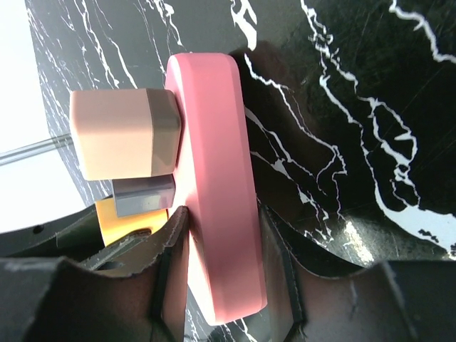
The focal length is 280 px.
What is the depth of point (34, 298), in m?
0.033
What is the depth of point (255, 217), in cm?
13.1
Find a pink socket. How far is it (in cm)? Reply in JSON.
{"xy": [212, 172], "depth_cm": 12.5}
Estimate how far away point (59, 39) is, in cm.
38.0
